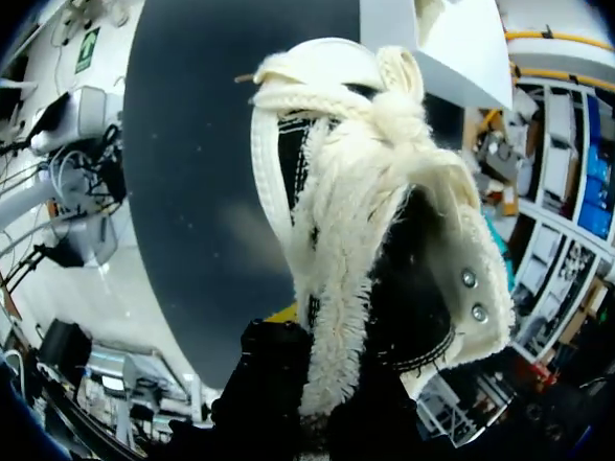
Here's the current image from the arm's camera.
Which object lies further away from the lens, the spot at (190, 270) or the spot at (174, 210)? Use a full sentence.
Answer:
Comparing the spot at (174, 210) and the spot at (190, 270), the more distant object is the spot at (190, 270).
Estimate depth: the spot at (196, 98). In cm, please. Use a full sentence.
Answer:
From the lens, the spot at (196, 98) is about 24.8 centimeters away.
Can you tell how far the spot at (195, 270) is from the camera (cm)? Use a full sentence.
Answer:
Seen from the camera, the spot at (195, 270) lies at a depth of 34.8 centimeters.
